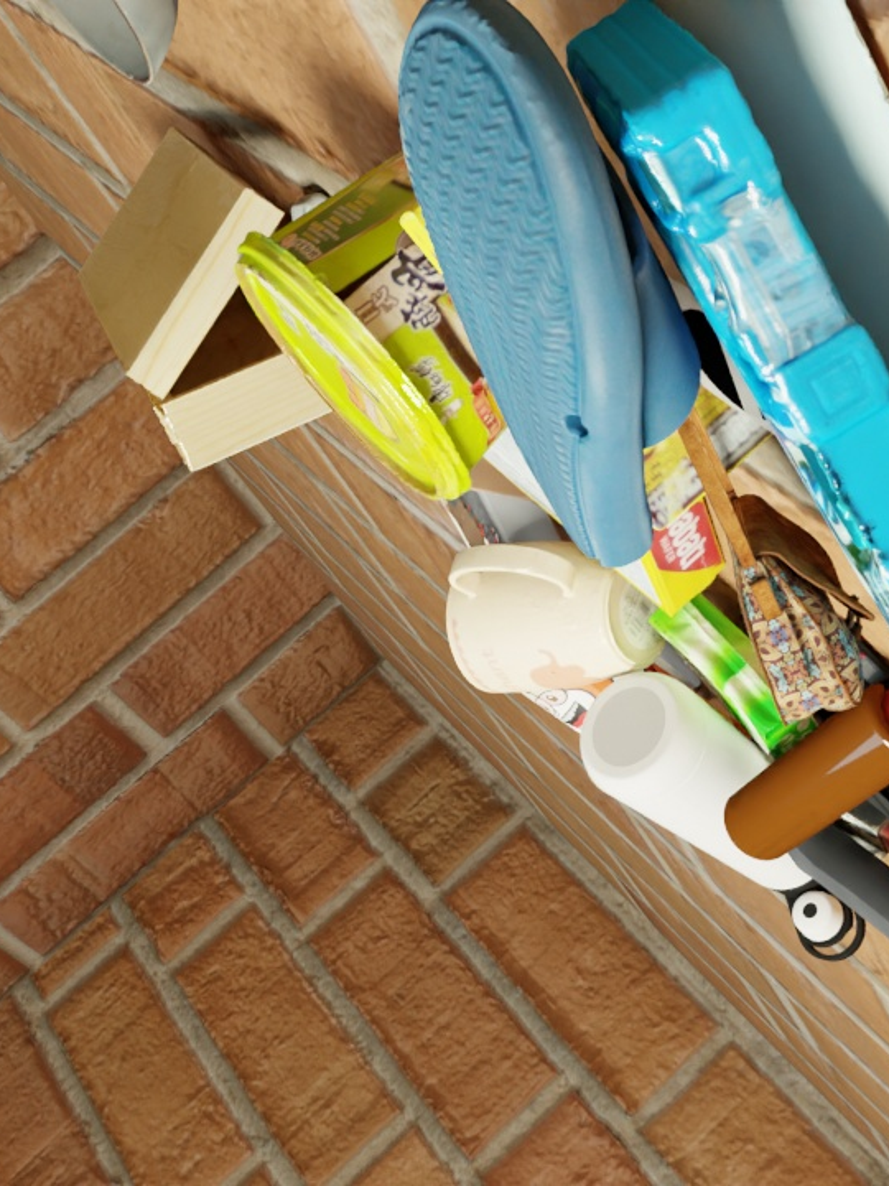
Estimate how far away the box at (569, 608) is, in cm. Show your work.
Edges: (445, 637), (665, 639)
Physical size across the line of sight ≈ 13.7 cm
Size in the image = √((665 − 445)² + (639 − 637)²) = 220 px
Focal length ≈ 1510 px
Depth = focal length × physical size ÷ size in the image = 1510 × 13.7 ÷ 220 = 94.0 cm
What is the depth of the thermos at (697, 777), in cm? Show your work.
Edges: (586, 717), (863, 930)
Physical size across the line of sight ≈ 19.5 cm
Size in the image = √((863 − 586)² + (930 − 717)²) = 349 px
Depth = focal length × physical size ÷ size in the image = 1510 × 19.5 ÷ 349 = 84.4 cm
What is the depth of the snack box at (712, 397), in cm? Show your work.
Edges: (400, 224), (764, 438)
Physical size across the line of sight ≈ 15.5 cm
Size in the image = √((764 − 400)² + (438 − 224)²) = 422 px
Depth = focal length × physical size ÷ size in the image = 1510 × 15.5 ÷ 422 = 55.5 cm
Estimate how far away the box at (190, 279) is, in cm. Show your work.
Edges: (166, 133), (310, 423)
Physical size across the line of sight ≈ 19.8 cm
Size in the image = √((310 − 166)² + (423 − 133)²) = 324 px
Depth = focal length × physical size ÷ size in the image = 1510 × 19.8 ÷ 324 = 92.3 cm
